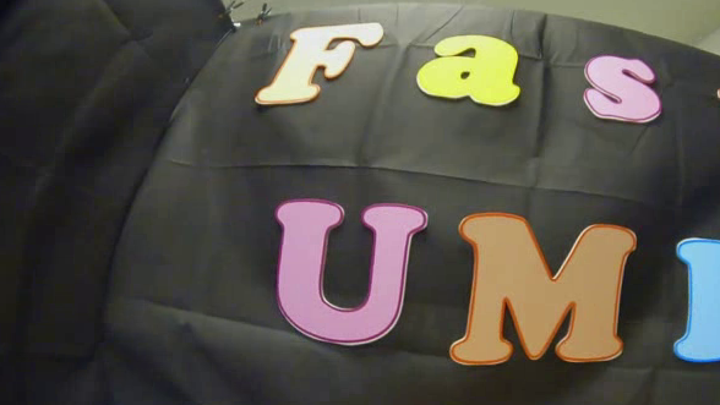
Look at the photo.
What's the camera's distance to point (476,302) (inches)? 24.7 in
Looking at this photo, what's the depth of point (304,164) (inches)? 32.0 in
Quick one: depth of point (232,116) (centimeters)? 92.1 cm
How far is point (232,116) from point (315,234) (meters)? 0.433 m
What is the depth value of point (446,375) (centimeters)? 60.7 cm
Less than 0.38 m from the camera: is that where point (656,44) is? no
